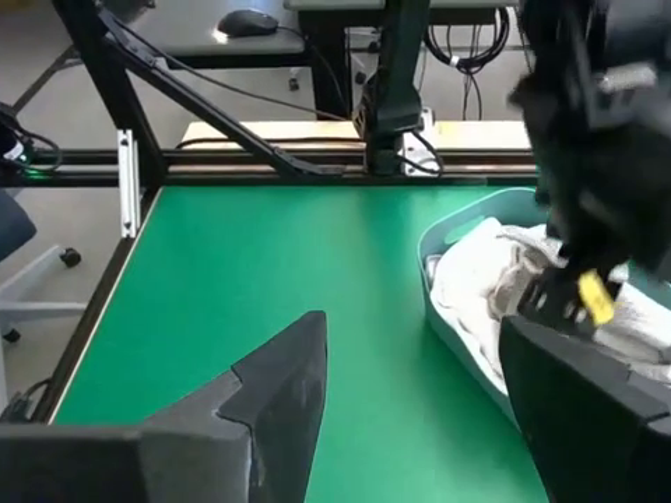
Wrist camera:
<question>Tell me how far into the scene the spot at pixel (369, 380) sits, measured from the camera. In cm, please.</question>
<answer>It's 50.4 cm away.</answer>
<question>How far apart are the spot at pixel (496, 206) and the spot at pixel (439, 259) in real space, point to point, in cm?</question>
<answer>11.8 cm</answer>
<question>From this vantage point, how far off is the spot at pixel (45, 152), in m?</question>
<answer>I'd estimate 0.804 m.</answer>
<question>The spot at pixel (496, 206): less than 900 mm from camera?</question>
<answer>yes</answer>
